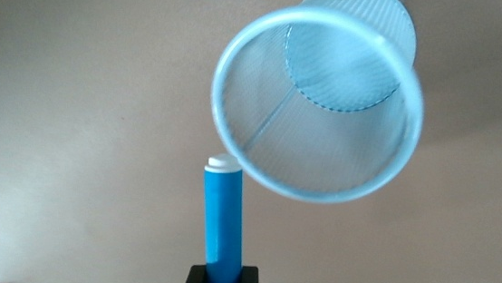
In this photo, the way the blue cup near (320, 113) must go, left or right, to reach the blue marker near (223, 221) is left.
Looking at the image, the blue marker near (223, 221) is positioned relative to the blue cup near (320, 113) in this vertical direction: down.
toward the blue cup near (320, 113), the camera-relative depth direction for the blue marker near (223, 221): farther
